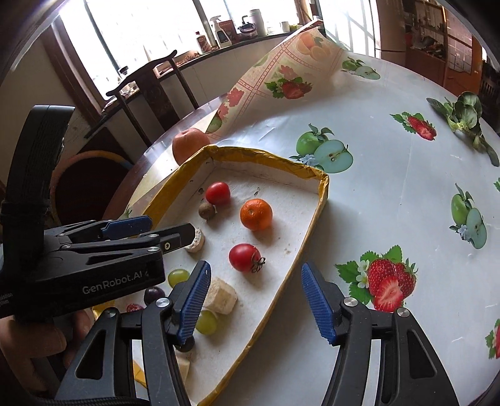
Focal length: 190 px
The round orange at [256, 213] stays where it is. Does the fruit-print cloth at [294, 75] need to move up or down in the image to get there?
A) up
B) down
B)
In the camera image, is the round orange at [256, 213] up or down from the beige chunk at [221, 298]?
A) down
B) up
B)
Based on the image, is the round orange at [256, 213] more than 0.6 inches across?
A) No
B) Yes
B)
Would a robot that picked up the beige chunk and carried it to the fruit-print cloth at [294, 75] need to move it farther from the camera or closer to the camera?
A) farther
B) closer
A)
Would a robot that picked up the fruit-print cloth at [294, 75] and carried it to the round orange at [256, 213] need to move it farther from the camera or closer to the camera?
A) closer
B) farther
A)
